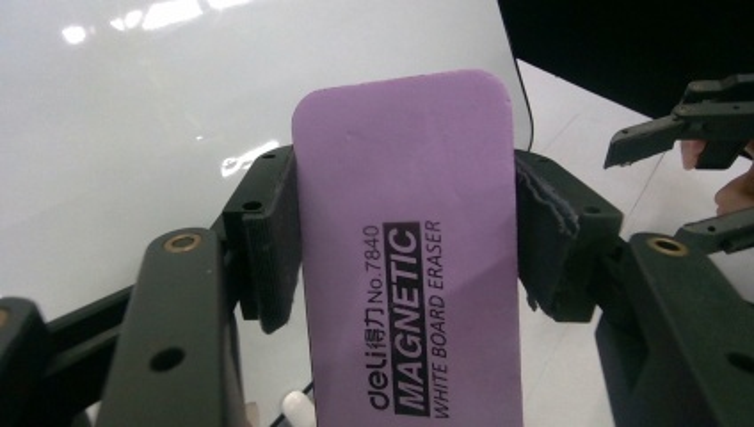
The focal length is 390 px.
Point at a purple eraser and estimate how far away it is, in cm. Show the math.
Location: (404, 141)
Endpoints: (305, 254), (514, 247)
Size in pixels = √((514 - 305)² + (254 - 247)²) = 209 px
Actual size ≈ 5.2 cm
Distance from the camera = focal length · actual size / size in pixels = 390 · 5.2 / 209 = 9.7 cm
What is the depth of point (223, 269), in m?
0.07
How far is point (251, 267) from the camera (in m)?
0.08
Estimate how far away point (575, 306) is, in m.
0.08
